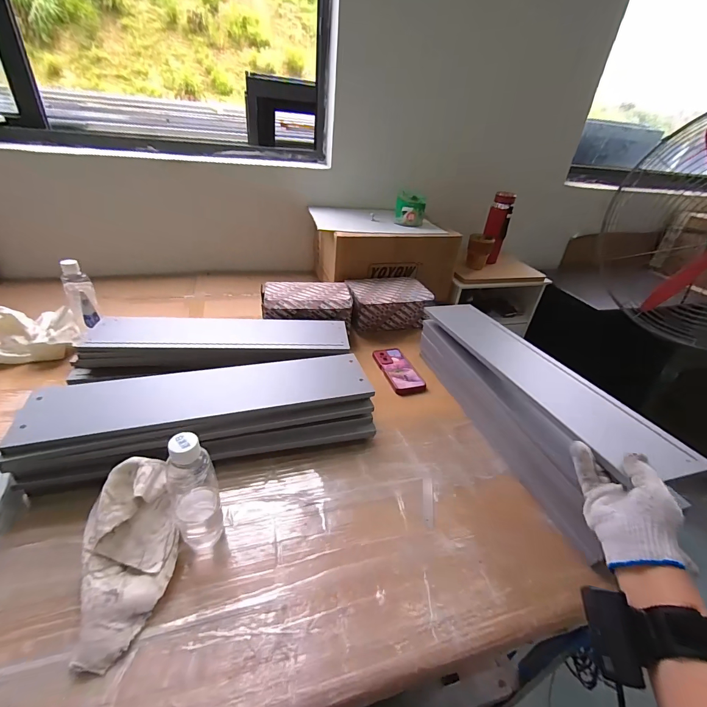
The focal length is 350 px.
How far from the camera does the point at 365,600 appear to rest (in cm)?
45.5

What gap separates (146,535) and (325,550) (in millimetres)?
247

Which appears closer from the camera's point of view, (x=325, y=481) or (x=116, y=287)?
(x=325, y=481)

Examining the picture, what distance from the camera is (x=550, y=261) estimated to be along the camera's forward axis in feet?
5.990

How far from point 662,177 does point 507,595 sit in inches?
53.64

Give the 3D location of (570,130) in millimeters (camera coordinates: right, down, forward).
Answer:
(916, -942, 1480)

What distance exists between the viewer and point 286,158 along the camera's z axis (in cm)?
129.1

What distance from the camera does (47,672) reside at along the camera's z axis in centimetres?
38.3

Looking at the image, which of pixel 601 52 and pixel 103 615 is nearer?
pixel 103 615

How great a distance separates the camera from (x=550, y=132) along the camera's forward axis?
1.483 meters

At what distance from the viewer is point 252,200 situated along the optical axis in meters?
1.335

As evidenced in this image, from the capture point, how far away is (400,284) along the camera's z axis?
3.602 ft

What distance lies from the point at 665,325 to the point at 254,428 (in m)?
1.494

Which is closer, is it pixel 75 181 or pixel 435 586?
pixel 435 586

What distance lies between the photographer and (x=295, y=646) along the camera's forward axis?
16.16 inches

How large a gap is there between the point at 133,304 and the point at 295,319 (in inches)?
19.92

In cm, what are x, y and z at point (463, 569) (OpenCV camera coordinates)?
(15.8, 31.0, 50.5)

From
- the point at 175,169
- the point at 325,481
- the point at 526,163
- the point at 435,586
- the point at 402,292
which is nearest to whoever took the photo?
the point at 435,586

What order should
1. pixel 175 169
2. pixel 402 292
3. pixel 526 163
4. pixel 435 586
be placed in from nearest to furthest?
pixel 435 586
pixel 402 292
pixel 175 169
pixel 526 163

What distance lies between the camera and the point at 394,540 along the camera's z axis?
518 millimetres

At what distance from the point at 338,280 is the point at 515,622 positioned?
91.2 cm

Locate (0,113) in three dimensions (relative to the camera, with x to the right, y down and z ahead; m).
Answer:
(-1.015, -0.691, 1.009)

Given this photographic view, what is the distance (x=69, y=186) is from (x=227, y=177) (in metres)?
0.492
